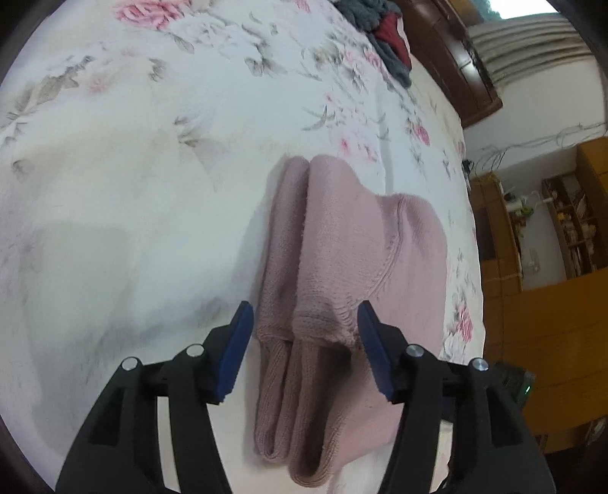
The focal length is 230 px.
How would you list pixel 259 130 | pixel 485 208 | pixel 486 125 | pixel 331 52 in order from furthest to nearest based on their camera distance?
1. pixel 485 208
2. pixel 486 125
3. pixel 331 52
4. pixel 259 130

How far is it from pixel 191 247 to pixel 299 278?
69 mm

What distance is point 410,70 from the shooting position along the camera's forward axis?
0.655 m

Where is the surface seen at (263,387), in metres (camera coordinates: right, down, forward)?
(-0.028, 0.094, 0.139)

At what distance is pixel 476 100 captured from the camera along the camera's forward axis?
1050 millimetres

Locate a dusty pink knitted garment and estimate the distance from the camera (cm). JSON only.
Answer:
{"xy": [342, 274], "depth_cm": 14.9}

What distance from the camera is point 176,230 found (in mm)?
124

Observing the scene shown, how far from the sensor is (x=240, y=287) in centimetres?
14.7

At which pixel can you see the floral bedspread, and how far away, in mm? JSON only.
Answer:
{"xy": [133, 189], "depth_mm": 107}

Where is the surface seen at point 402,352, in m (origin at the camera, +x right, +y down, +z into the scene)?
(0.037, 0.039, 0.077)

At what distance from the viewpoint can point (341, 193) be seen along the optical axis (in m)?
0.176

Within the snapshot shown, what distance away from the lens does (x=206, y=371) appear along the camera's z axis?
0.225ft

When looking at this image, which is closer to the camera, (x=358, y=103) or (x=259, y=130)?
(x=259, y=130)

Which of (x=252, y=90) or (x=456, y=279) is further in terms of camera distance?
(x=456, y=279)

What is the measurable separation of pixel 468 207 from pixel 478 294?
464 mm

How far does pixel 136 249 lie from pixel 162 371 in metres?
0.073

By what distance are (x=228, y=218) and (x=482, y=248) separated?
207.0 cm

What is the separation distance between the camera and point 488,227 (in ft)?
5.117

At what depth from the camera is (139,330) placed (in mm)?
97
